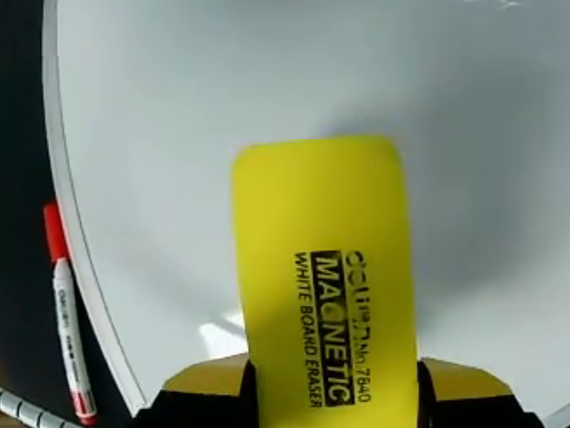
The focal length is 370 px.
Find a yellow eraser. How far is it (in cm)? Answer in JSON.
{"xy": [322, 221], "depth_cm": 9.8}
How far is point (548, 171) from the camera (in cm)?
17.8
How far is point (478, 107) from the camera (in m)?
0.183
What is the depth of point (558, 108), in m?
0.181
